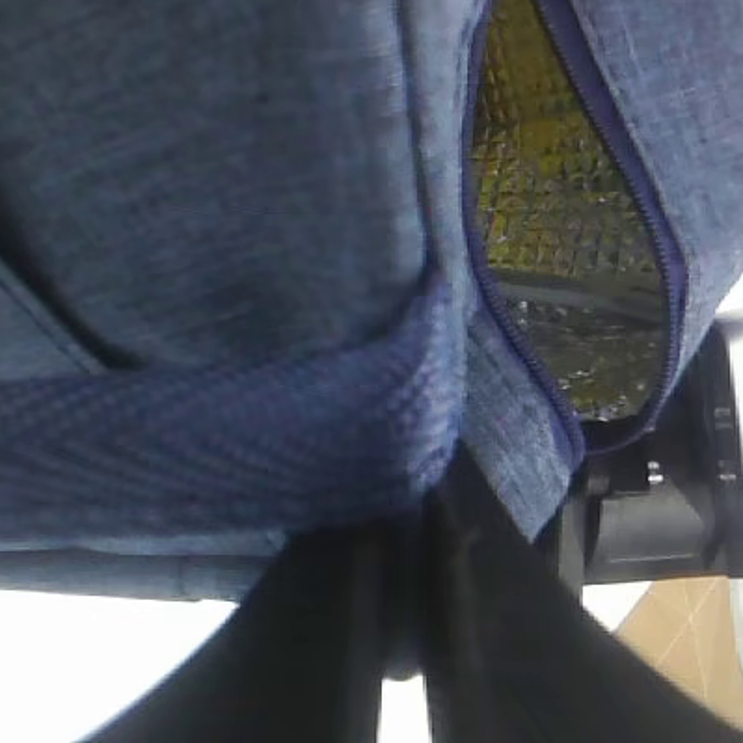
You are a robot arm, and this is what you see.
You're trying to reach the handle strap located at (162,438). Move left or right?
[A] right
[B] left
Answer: B
